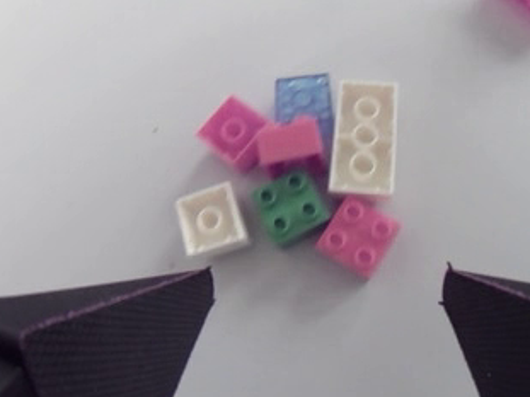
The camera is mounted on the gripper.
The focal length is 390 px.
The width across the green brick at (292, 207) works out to 0.031 m.
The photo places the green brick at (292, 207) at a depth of 0.192 m.
